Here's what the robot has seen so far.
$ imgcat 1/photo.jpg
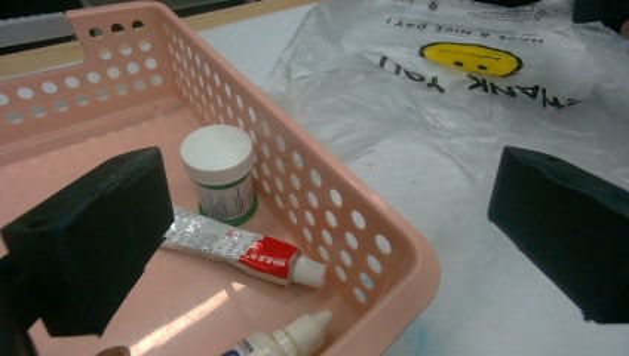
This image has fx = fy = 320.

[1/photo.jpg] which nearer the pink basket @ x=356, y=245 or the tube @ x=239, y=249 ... The pink basket
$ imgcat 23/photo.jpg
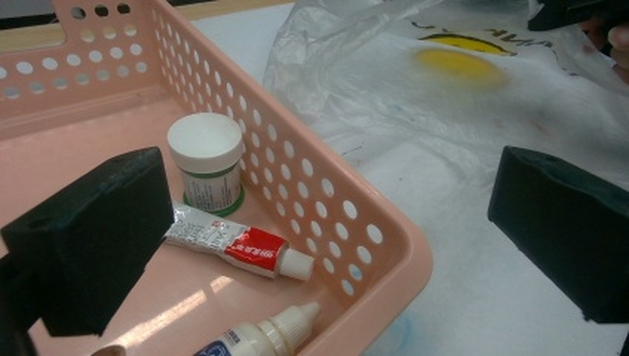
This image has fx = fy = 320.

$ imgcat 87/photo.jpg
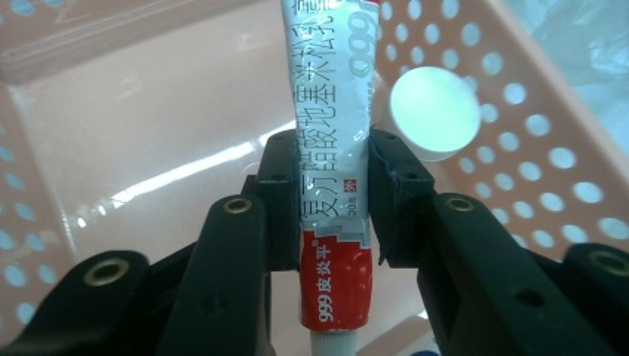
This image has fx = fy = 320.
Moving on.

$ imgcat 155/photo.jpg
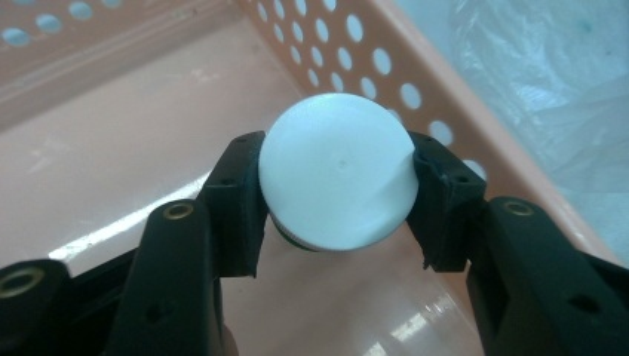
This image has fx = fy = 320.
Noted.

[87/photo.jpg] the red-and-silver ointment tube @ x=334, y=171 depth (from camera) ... 9.5 cm
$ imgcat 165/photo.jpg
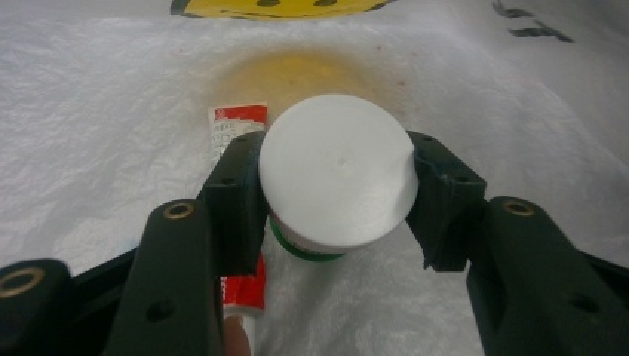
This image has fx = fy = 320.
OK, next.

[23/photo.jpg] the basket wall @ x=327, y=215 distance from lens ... 15.6 cm
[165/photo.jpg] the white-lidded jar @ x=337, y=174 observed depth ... 7.4 cm
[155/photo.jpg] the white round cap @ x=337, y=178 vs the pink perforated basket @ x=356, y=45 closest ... The white round cap
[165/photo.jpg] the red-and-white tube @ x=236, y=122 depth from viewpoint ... 17.3 cm
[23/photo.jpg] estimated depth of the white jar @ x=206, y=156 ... 16.8 cm
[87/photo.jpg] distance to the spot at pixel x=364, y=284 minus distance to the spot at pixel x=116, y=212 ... -7.4 cm
